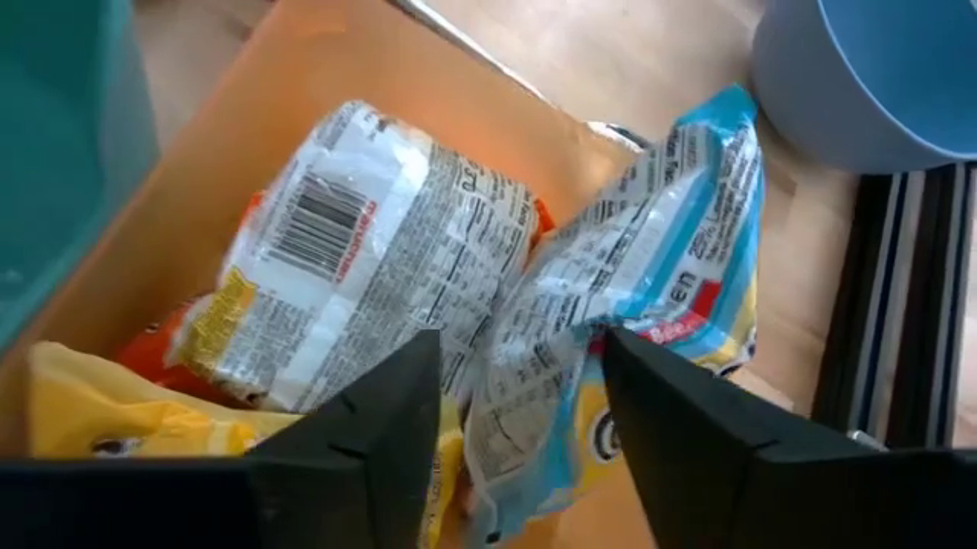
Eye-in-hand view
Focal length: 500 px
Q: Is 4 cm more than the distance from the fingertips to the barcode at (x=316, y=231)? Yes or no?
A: No
